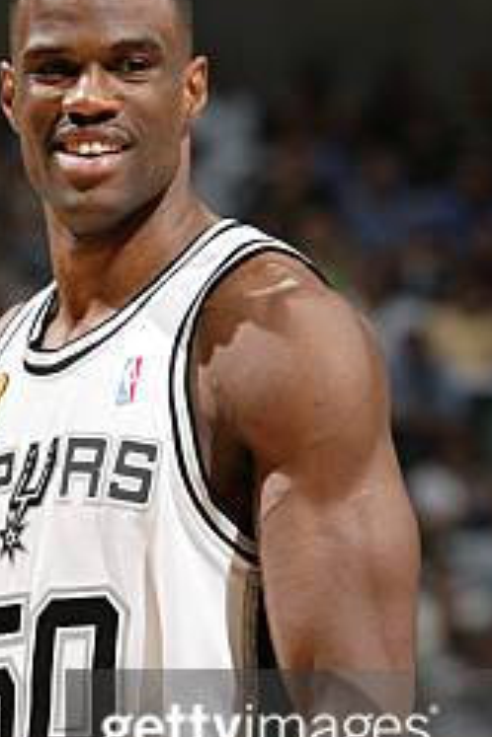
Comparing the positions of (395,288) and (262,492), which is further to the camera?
(395,288)

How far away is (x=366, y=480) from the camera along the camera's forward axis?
6.41 meters

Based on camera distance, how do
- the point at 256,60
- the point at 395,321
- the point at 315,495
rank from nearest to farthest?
the point at 315,495
the point at 395,321
the point at 256,60

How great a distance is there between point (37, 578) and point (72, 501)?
0.32ft

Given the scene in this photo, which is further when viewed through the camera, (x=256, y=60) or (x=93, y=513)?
(x=256, y=60)

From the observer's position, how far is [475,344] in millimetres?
26453

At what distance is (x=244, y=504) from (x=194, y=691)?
218 millimetres

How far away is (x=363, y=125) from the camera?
97.9 ft

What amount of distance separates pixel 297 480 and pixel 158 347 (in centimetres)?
35

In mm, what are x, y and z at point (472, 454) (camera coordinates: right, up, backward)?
(939, -356, -24609)

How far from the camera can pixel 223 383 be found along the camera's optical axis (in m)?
6.52

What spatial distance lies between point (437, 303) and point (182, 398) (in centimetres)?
2015

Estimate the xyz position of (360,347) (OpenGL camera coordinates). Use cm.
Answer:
(12, 2, -644)

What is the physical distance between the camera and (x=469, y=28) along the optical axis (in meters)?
32.3

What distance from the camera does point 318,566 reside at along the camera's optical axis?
634cm

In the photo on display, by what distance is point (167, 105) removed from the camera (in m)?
6.74

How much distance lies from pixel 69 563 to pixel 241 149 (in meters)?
22.3

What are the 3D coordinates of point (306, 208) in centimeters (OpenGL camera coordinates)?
(28, 74, -2734)

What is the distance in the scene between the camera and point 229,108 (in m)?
29.7

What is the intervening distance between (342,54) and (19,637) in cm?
2544

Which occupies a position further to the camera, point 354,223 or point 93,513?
point 354,223

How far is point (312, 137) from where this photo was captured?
29408 millimetres

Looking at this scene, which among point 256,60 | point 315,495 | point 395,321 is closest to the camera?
point 315,495
